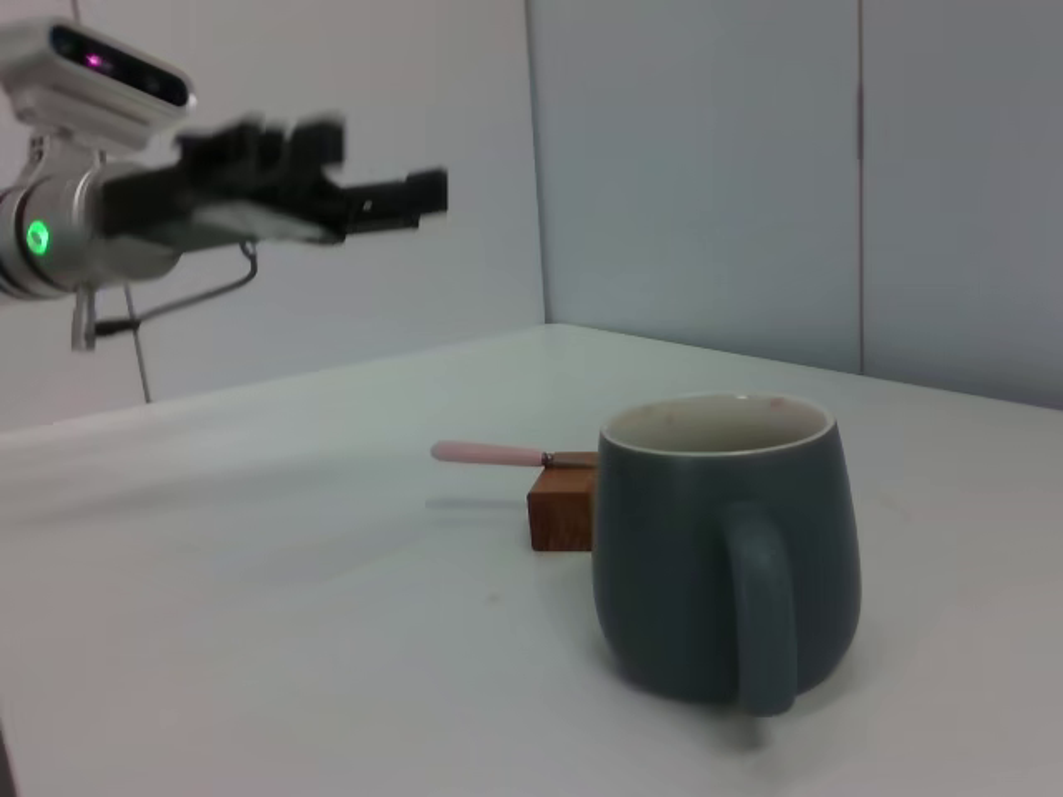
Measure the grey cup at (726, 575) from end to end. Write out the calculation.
Actual size ≈ 11.0 cm
Endpoints: (726, 396), (726, 701)
Size in pixels = 701 - 396 = 305 px
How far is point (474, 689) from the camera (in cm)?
35.8
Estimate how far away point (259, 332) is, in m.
0.887
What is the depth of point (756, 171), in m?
0.789
